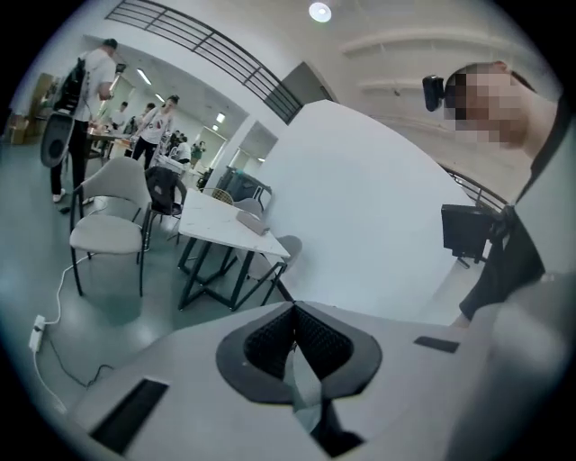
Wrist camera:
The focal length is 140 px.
Can you see the table? Write 1 for yes and 0 for no.
1
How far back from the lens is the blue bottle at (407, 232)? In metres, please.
I can't answer that: there isn't a blue bottle in the photo.
